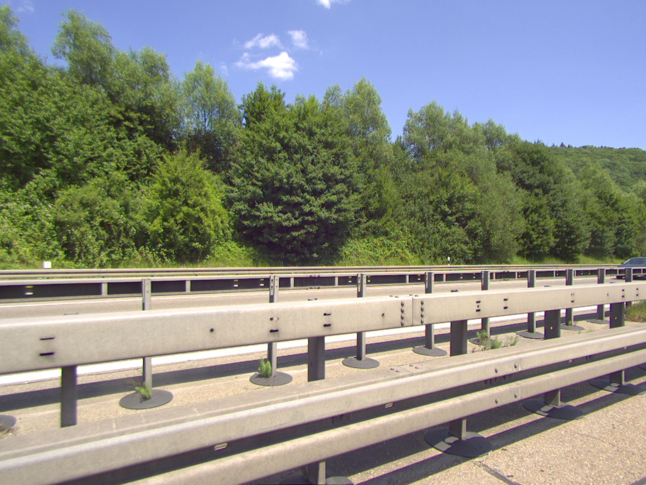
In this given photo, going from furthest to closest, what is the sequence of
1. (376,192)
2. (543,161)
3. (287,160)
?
1. (543,161)
2. (376,192)
3. (287,160)

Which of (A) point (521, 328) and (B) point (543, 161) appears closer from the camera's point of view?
(A) point (521, 328)

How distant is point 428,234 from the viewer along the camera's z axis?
3401 cm

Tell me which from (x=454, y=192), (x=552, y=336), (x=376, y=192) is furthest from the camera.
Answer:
(x=454, y=192)

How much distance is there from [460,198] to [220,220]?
2142 centimetres

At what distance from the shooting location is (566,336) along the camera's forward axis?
7253mm

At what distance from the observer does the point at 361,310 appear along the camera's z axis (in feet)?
18.4

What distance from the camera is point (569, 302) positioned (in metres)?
3.72

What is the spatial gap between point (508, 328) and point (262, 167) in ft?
65.0

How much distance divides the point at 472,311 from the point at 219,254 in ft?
75.0

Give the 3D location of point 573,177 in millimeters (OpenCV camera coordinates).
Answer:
(35910, -8938, 59198)

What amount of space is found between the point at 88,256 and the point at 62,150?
5.91 metres

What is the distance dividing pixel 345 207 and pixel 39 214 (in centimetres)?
1787

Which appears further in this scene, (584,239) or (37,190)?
(584,239)

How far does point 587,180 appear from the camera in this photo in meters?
57.7

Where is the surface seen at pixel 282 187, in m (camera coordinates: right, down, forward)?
(-2.67, -3.37, 25.44)

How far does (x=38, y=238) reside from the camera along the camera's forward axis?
19.8 m

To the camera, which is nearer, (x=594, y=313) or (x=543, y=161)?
(x=594, y=313)

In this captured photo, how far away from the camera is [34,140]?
2044cm

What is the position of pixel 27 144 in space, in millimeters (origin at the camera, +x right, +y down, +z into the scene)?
(-15575, -4923, 20140)

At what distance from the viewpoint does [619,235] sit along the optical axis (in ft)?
173

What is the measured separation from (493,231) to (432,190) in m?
6.34

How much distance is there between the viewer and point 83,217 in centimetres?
2047
